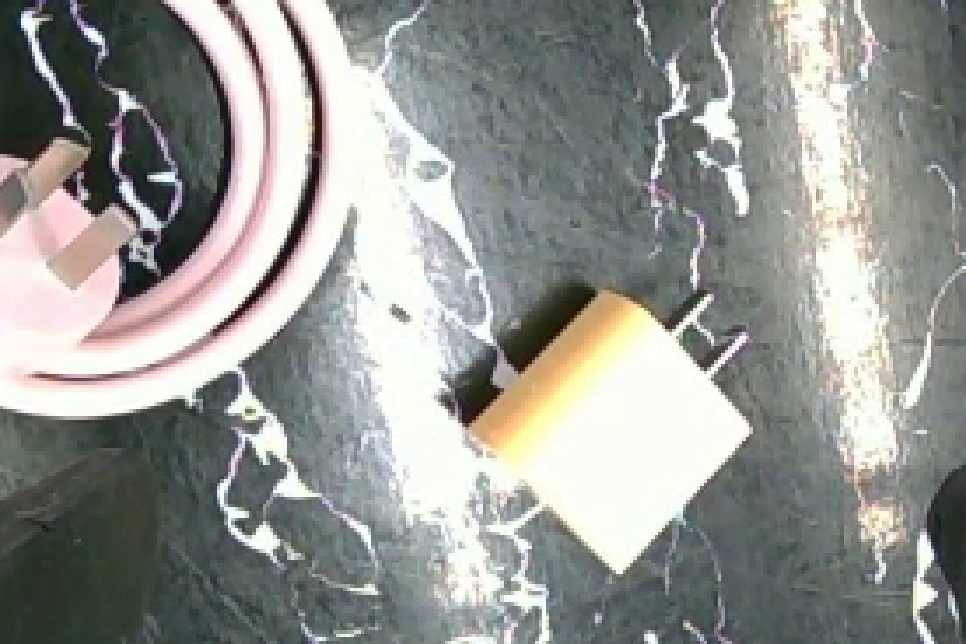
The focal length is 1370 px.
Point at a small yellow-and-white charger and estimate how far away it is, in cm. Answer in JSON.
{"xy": [610, 425], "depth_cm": 27.6}
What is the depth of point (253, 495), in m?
0.279
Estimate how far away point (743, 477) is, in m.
0.321
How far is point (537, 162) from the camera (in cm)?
28.9
